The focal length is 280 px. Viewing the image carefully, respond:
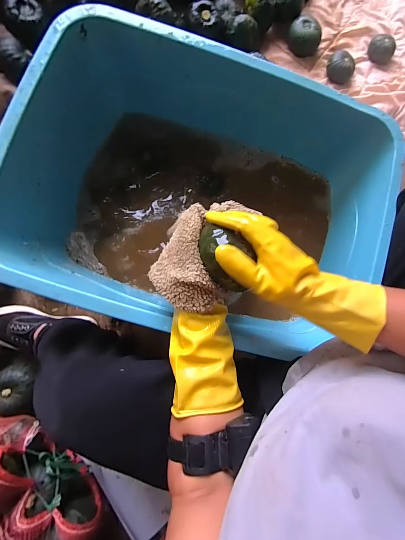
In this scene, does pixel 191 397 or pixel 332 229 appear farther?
pixel 332 229

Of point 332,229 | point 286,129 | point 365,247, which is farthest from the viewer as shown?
point 286,129

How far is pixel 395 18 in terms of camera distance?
27.40 inches

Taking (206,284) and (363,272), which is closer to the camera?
(206,284)

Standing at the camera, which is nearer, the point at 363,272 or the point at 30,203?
the point at 363,272

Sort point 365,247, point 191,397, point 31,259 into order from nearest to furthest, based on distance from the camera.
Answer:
1. point 191,397
2. point 365,247
3. point 31,259

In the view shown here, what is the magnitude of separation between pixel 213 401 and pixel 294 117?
61.9cm

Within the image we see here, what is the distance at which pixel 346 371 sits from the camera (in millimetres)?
325

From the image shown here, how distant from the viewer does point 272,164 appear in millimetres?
607

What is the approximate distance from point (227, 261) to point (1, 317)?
0.605 m

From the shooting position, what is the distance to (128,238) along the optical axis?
600mm

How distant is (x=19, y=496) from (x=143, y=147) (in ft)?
2.240

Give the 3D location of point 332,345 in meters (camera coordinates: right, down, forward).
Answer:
(0.189, 0.106, 0.378)

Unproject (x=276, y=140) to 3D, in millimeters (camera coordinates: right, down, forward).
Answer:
(196, -333, 666)

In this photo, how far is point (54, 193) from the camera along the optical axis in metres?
0.549

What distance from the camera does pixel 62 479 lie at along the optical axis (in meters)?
0.607

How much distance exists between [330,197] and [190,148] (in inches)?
13.23

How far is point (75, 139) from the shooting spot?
0.553m

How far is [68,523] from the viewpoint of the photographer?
22.58 inches

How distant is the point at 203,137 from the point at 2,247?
420mm

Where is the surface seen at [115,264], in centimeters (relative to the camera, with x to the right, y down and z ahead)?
(-16.4, -1.5, 59.7)

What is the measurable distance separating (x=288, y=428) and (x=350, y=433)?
5.2cm

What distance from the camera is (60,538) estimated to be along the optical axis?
56.3 cm
